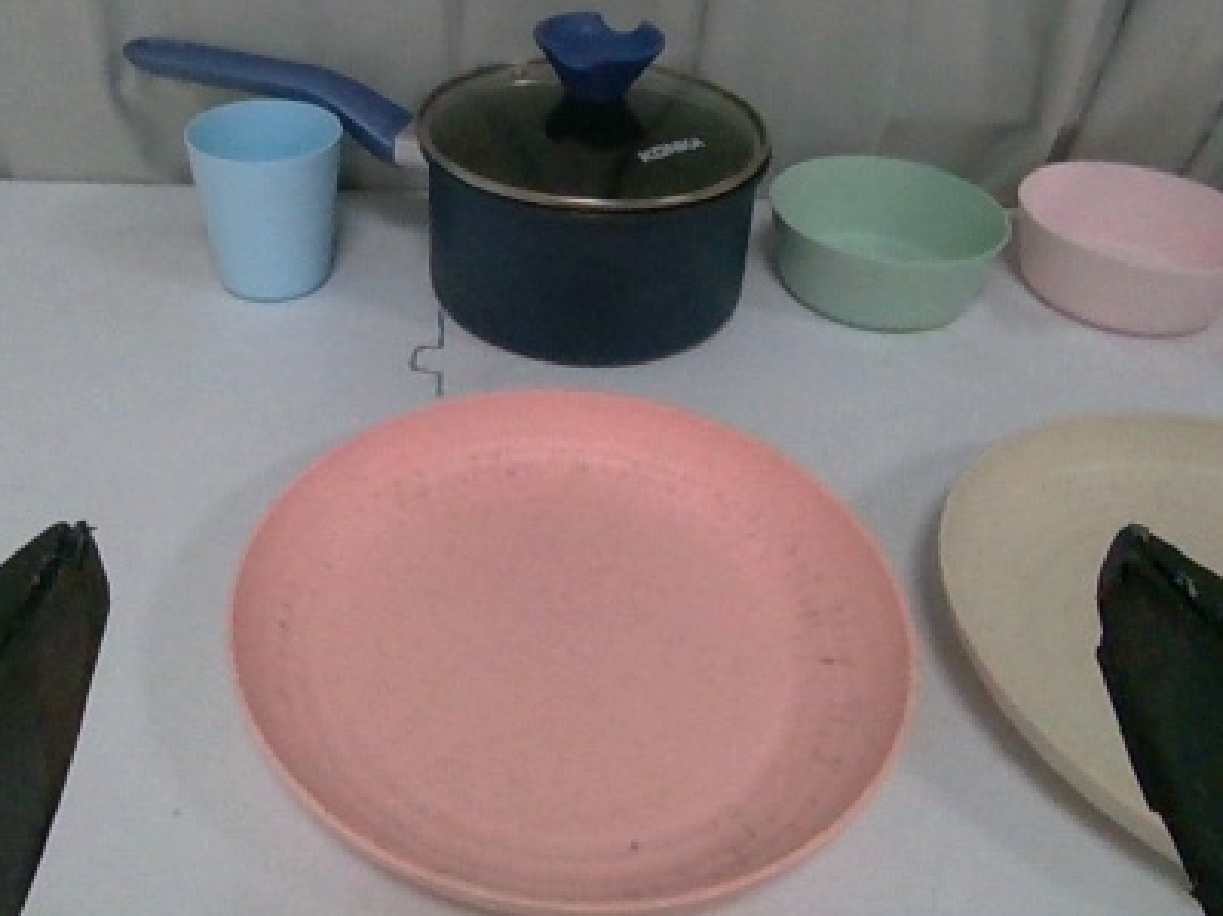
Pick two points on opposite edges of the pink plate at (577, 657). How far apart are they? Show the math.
True span ≈ 21.8 cm
Edge pixels: (234, 657), (914, 657)
Span in the image = 914 - 234 = 680 px
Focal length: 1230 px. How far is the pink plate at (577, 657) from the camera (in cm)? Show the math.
Distance from the camera = focal length · true span / span in the image = 1230 · 21.8 / 680 = 39.4 cm
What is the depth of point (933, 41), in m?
0.65
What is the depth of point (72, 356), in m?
0.58
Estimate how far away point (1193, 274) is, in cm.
57.6
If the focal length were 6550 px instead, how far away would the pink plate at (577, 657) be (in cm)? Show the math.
Distance from the camera = focal length · true span / span in the image = 6550 · 21.8 / 680 = 210.0 cm
